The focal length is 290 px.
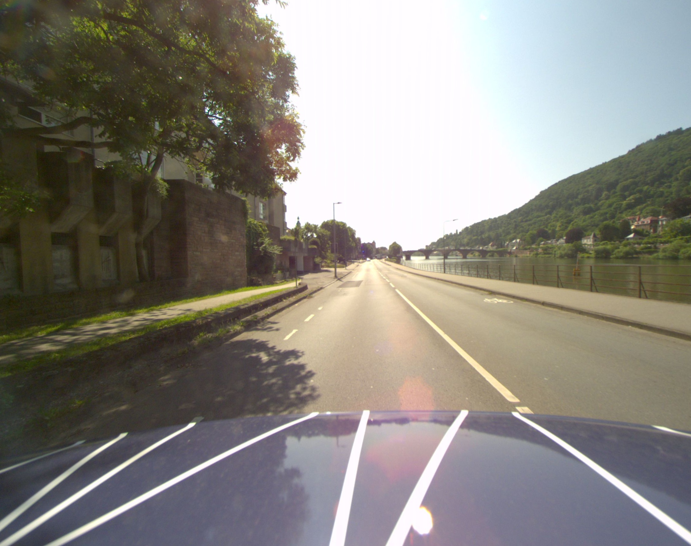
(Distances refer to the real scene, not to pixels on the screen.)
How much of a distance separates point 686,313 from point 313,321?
9.84 metres

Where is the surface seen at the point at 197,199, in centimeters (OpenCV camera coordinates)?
(-669, -336, 1373)

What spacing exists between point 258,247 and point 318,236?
3048 cm

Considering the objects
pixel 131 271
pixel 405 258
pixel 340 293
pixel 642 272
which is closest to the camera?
pixel 642 272

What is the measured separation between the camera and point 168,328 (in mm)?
6957

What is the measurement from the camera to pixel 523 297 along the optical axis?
37.6 feet

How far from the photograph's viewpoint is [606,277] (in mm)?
9918

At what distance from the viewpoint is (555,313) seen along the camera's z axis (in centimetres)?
882

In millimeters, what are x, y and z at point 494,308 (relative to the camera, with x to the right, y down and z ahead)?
(5291, 1237, 9882)

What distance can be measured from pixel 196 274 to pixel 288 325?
7389 millimetres

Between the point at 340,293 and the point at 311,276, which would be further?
the point at 311,276

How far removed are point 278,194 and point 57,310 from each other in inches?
242

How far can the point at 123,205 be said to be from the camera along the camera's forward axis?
402 inches

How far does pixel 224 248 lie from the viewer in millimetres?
16059

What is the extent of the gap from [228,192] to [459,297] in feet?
35.3

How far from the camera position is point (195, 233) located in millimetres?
13499

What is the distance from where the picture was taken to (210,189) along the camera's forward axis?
6537 mm

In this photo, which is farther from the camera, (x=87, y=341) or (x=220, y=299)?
(x=220, y=299)

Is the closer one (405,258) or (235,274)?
(235,274)

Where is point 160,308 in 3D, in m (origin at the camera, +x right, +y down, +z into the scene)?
(-6.15, 1.18, 10.29)

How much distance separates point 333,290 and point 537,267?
1124 centimetres

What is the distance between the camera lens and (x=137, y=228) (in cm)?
1077

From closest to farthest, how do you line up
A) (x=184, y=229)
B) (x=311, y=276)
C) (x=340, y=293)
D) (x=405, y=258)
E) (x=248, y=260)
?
(x=184, y=229) < (x=340, y=293) < (x=248, y=260) < (x=311, y=276) < (x=405, y=258)
